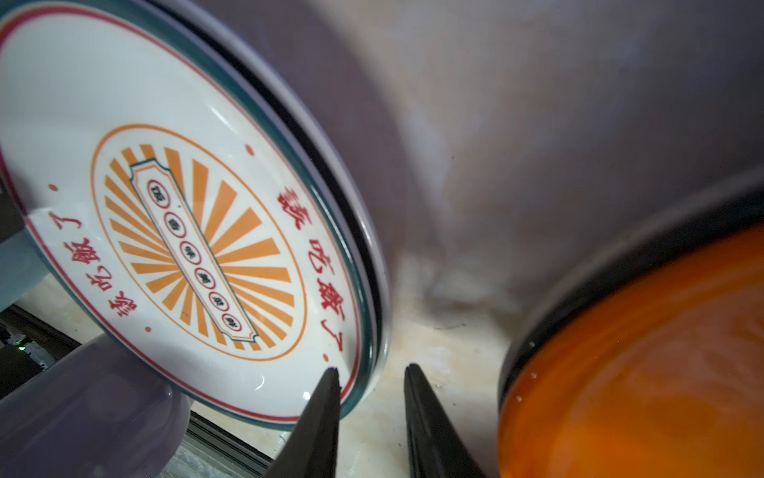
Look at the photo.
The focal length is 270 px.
[request] Is the plate at (173,201) on the gripper's line, within 5 centimetres? Return JSON.
[reply] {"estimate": false}
